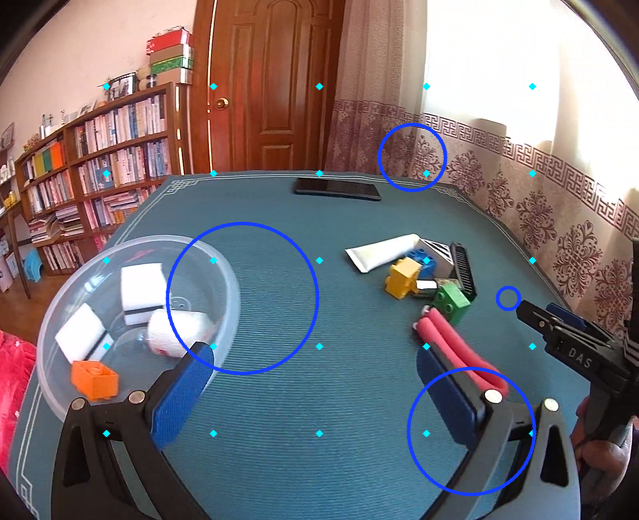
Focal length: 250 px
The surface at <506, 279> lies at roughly 284 mm from the camera.
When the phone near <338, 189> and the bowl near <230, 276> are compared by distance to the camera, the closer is the bowl.
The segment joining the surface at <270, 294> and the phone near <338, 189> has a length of 291 mm.
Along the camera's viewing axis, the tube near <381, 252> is 283 mm out.
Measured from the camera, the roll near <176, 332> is 152 mm away.
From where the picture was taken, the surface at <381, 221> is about 380 mm away.
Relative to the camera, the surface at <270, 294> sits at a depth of 240 mm.
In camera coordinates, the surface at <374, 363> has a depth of 188 mm.
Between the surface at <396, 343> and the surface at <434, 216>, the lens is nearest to the surface at <396, 343>.
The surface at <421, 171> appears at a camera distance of 618 mm.
